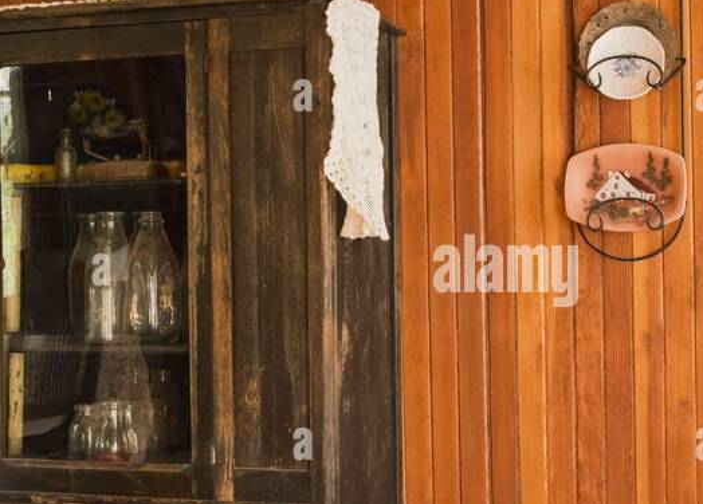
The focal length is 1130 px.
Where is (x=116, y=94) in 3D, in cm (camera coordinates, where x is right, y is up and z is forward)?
(-49, 33, 252)

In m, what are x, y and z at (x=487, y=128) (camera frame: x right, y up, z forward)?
(0.32, 0.29, 2.62)

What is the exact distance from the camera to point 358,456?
7.96 feet

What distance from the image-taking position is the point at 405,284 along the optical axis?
105 inches

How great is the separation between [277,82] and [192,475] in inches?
32.6

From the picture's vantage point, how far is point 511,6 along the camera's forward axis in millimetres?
2607

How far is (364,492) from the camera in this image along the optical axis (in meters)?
2.45

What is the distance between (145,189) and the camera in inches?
98.9

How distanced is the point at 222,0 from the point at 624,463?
132 centimetres

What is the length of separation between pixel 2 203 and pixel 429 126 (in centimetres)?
96

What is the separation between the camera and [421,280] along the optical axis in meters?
2.66

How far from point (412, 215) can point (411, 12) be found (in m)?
0.47

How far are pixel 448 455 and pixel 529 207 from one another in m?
0.61

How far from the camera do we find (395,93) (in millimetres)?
2665

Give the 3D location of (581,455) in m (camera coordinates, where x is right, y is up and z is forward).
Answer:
(0.53, -0.47, 2.52)

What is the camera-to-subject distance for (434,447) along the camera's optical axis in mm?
2626

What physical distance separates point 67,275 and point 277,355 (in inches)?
21.5

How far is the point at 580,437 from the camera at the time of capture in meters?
2.52
